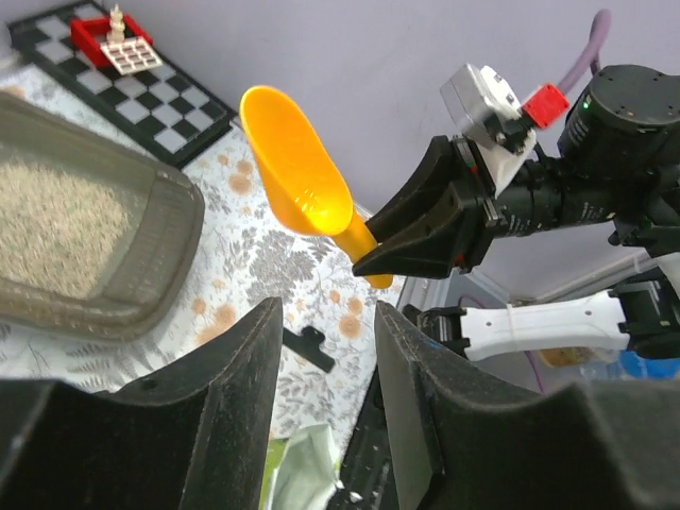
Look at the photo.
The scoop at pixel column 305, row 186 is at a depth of 27.8 cm.
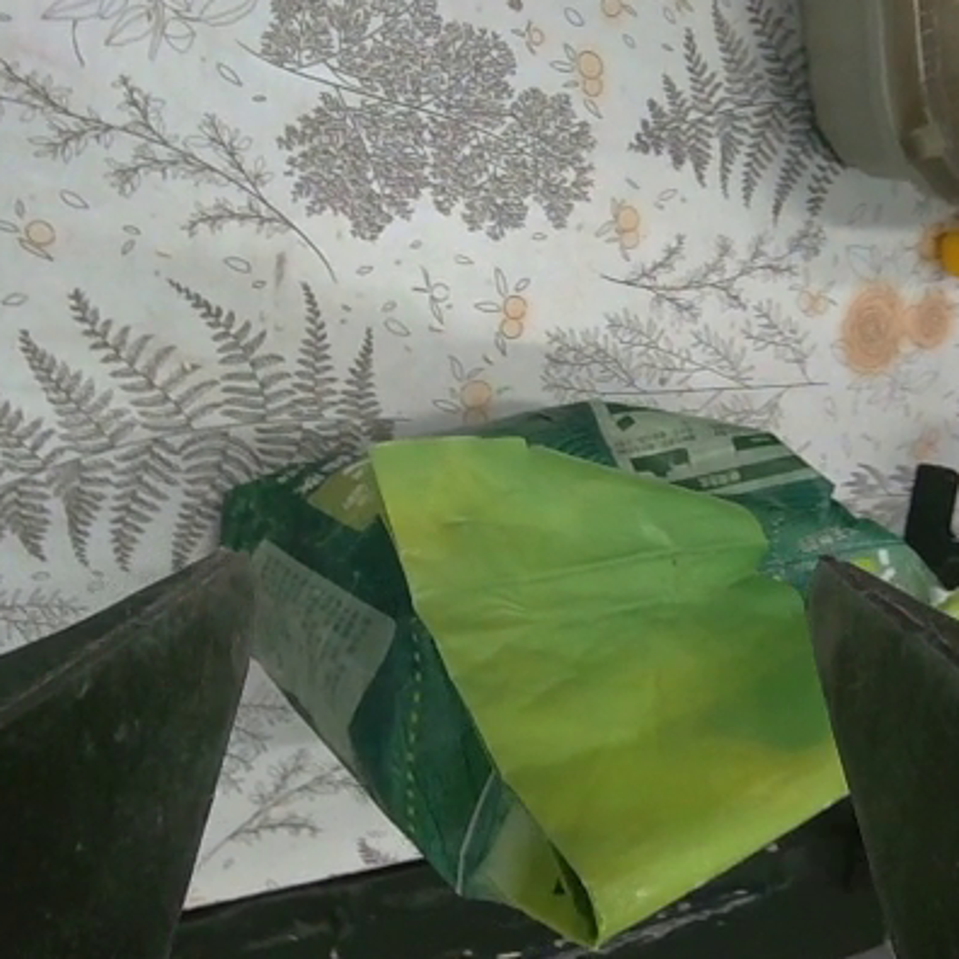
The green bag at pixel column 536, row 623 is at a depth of 21.8 cm.
